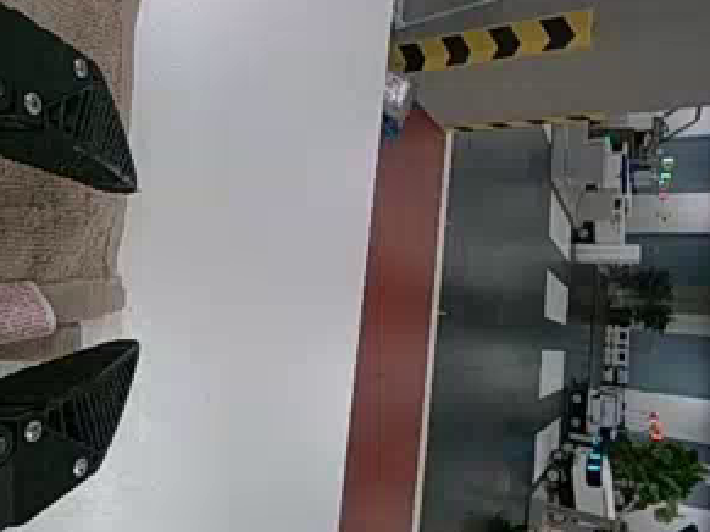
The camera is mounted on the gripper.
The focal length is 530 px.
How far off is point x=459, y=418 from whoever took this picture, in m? ~3.648m
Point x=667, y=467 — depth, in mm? ~7835mm
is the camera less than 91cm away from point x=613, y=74 Nope
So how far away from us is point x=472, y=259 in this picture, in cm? ~378.8cm
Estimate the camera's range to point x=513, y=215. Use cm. ~484.8cm
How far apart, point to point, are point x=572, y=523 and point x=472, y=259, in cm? ~371.8cm
